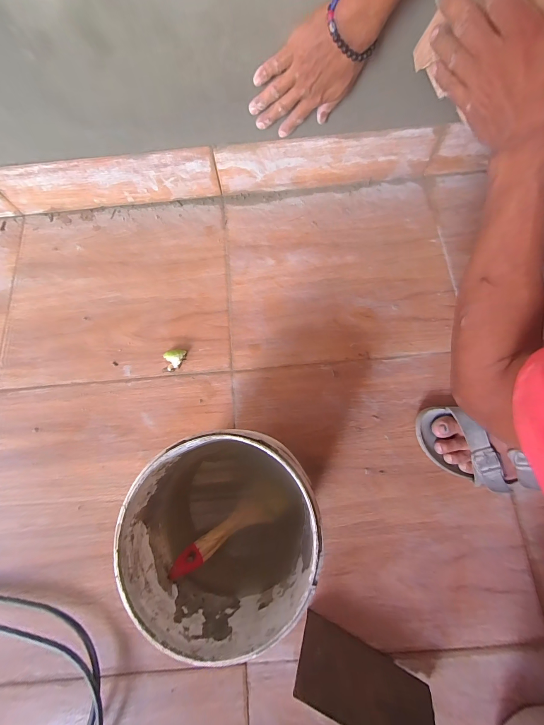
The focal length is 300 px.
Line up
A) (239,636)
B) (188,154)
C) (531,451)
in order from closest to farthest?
(531,451)
(239,636)
(188,154)

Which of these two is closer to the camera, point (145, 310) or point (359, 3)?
point (359, 3)

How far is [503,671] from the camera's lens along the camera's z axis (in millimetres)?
373

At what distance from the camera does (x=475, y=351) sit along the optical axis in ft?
0.887

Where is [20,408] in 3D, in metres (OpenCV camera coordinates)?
(-0.403, 0.074, 0.480)

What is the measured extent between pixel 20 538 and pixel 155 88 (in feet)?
2.173

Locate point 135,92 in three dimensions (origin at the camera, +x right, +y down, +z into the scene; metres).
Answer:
(-0.189, -0.373, 0.415)

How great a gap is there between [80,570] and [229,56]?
2.354ft

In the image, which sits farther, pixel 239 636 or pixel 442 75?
pixel 442 75

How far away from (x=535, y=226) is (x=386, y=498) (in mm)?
369

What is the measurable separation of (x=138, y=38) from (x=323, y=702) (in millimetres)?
808

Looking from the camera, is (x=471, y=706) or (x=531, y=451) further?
(x=471, y=706)

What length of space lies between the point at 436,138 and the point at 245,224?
1.185 feet

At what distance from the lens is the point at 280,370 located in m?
0.499

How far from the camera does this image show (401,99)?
45.3cm

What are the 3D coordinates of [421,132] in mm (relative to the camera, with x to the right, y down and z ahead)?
(252, -389, 506)

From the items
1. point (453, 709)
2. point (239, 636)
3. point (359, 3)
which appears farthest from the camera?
point (453, 709)

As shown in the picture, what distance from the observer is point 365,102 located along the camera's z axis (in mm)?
449

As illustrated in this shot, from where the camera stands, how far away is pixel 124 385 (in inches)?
19.35

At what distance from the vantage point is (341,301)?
1.730 ft

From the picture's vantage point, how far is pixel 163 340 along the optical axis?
514 mm

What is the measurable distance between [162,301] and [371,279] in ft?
1.236

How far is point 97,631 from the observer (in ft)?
1.273
